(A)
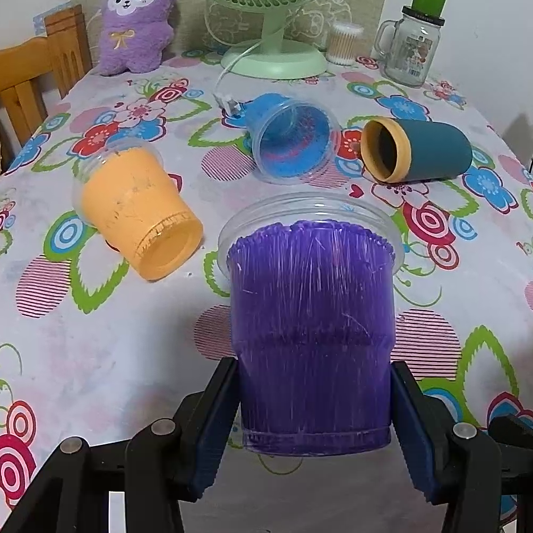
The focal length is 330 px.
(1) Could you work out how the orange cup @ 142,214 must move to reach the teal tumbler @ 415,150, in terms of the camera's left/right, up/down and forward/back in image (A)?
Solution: right: 20 centimeters; up: 8 centimeters; forward: 9 centimeters
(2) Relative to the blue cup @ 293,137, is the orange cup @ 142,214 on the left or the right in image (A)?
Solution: left
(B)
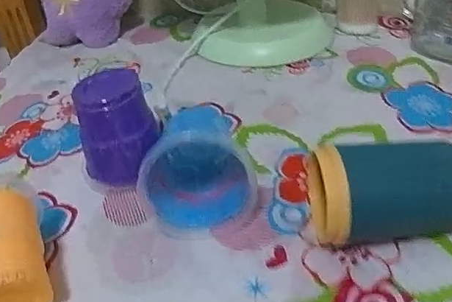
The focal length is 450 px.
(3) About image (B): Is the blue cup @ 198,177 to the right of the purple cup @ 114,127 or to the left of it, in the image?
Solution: right
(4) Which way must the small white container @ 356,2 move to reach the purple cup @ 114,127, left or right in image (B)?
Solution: left
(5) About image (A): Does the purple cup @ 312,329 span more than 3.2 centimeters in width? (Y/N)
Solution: Y
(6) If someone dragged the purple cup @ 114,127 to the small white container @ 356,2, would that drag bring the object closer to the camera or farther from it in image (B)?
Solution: farther
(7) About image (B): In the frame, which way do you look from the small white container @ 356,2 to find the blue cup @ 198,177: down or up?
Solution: down
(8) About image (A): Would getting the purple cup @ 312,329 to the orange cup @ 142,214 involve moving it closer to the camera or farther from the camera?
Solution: farther
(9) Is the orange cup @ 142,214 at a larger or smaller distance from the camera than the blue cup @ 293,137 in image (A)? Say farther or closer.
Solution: closer
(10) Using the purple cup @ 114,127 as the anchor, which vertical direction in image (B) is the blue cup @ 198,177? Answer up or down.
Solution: down
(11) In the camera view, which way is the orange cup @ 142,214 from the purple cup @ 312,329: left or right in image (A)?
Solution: left
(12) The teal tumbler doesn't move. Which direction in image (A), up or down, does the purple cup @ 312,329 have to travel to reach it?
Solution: up
